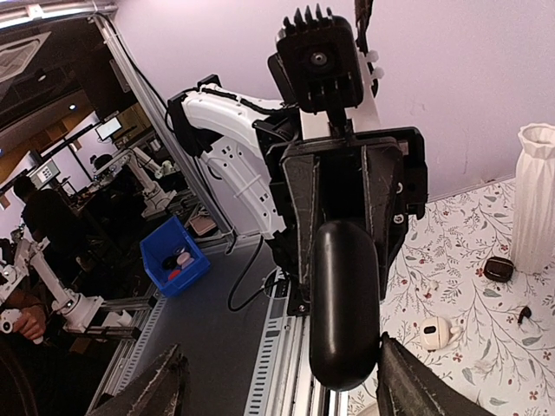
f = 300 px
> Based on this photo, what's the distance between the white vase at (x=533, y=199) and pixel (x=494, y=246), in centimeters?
roughly 17.9cm
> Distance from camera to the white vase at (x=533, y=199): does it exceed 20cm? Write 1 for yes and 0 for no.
1
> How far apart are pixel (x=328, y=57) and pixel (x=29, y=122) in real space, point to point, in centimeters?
471.4cm
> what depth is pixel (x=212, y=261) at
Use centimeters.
Its depth is about 82.2cm.
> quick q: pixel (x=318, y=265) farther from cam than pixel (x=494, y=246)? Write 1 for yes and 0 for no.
0
